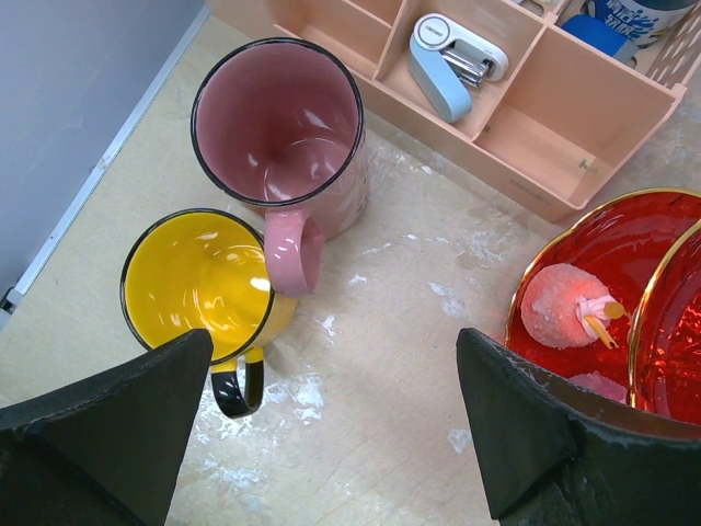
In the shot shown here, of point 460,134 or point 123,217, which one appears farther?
point 123,217

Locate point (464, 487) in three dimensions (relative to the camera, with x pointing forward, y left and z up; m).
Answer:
(0.296, -0.076, -0.154)

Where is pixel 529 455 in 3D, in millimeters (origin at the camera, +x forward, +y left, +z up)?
(88, -36, -39)

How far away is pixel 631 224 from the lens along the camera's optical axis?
0.934ft

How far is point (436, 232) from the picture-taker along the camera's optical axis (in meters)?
0.317

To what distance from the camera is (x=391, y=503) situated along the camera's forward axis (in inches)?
11.72

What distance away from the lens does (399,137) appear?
0.327 m

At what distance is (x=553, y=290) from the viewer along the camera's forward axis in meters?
0.269

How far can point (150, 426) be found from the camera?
10.3 cm

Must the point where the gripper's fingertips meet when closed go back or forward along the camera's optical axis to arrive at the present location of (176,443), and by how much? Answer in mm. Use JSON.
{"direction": "back", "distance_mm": 30}

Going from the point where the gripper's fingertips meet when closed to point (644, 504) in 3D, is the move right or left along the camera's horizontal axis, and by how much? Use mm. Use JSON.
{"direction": "right", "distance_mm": 47}

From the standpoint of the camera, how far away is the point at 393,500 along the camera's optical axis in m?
0.298

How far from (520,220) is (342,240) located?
0.437ft

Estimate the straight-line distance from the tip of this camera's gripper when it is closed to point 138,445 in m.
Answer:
0.068

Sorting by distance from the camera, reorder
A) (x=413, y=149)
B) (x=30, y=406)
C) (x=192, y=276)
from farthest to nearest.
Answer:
(x=413, y=149) → (x=192, y=276) → (x=30, y=406)

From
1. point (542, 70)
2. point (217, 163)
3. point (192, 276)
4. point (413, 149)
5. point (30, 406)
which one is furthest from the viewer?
point (413, 149)

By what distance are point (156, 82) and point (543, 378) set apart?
39.4cm

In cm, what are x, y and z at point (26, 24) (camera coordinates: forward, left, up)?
(28.3, 22.0, 16.2)

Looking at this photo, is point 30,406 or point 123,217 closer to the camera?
point 30,406

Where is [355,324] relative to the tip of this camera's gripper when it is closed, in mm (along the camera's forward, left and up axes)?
(165, -8, -18)

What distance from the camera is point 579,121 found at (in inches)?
11.48

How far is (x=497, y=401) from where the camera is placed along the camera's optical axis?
0.107 metres

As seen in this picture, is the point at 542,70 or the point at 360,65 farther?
the point at 360,65

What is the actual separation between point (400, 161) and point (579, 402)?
0.265 metres

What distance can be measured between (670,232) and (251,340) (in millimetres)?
285

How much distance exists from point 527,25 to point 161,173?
0.910ft

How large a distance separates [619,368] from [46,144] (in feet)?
1.497
